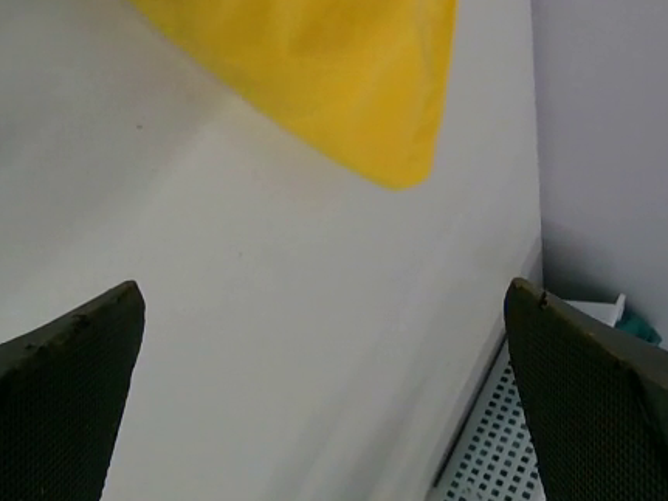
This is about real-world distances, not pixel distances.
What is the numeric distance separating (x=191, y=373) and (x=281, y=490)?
140 millimetres

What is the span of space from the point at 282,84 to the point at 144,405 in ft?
0.445

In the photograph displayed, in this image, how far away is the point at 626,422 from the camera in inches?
3.60

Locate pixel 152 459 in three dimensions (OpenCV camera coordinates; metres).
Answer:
(-0.075, 0.086, 0.251)

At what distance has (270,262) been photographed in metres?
0.281

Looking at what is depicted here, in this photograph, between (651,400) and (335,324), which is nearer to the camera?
(651,400)

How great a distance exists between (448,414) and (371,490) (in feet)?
0.493

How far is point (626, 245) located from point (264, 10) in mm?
600

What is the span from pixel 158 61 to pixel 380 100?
0.276ft

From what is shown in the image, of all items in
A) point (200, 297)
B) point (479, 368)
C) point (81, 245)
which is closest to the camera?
point (81, 245)

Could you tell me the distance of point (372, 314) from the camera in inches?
15.42

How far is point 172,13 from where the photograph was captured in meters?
0.163

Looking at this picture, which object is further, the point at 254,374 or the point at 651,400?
the point at 254,374

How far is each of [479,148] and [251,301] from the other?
26.1 centimetres

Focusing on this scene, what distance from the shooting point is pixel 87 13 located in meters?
0.168

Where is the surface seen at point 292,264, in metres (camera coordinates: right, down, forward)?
(-0.021, 0.006, 0.297)

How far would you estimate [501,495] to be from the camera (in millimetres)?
607

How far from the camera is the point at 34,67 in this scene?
0.525 feet

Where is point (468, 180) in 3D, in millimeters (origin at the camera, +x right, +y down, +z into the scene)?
(104, -54, 467)

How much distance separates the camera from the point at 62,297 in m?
0.190

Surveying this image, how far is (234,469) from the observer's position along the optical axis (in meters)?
0.309

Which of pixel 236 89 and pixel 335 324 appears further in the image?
pixel 335 324

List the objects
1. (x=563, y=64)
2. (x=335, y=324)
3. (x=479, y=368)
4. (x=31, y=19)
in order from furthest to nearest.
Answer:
(x=479, y=368)
(x=563, y=64)
(x=335, y=324)
(x=31, y=19)
